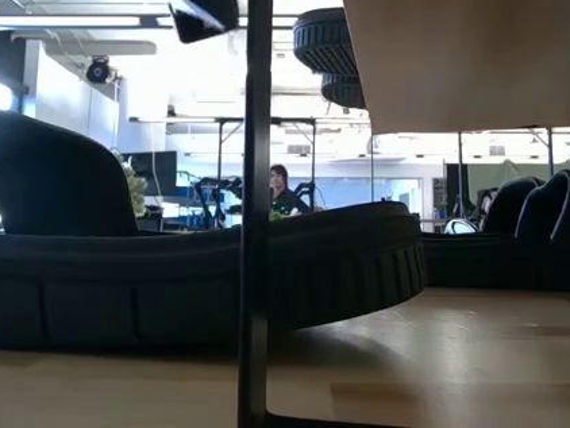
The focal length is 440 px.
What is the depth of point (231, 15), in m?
0.328
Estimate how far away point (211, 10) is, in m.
0.331
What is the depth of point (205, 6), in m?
0.334
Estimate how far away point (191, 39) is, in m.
0.417
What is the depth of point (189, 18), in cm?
41.7
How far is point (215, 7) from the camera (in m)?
0.333
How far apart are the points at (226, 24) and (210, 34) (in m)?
0.105
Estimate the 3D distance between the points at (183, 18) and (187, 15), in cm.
0.5
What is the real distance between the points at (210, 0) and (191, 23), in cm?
9.2
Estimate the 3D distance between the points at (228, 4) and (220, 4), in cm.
0.6
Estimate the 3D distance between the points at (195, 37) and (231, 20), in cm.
10.5
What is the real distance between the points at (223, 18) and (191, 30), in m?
0.107
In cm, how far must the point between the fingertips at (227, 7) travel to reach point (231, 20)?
1.4
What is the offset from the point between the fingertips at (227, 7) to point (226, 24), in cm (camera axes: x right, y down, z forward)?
-0.3, 0.8, 1.1
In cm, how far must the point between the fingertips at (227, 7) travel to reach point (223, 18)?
1.5
